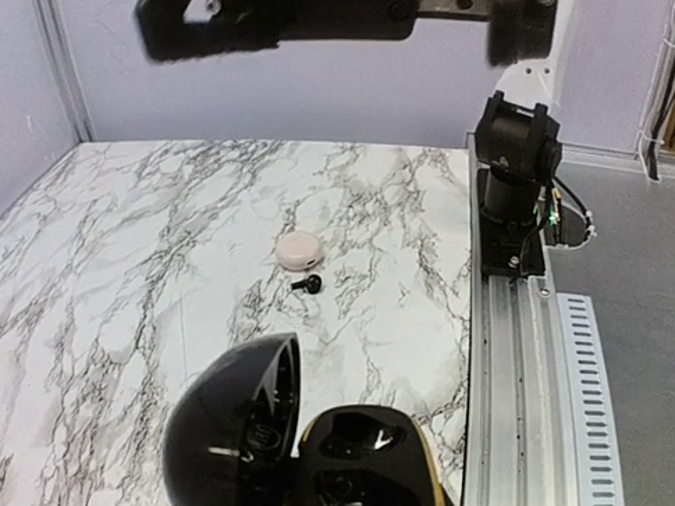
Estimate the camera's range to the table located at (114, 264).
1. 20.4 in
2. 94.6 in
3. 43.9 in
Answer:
1
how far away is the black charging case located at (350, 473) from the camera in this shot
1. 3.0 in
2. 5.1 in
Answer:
1
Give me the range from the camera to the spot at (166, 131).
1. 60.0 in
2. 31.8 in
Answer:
2
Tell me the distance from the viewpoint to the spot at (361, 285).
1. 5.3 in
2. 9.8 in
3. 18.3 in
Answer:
3
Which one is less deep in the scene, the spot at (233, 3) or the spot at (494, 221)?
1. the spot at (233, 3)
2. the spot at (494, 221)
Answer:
1
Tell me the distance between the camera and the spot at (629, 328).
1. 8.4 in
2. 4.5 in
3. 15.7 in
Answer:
3
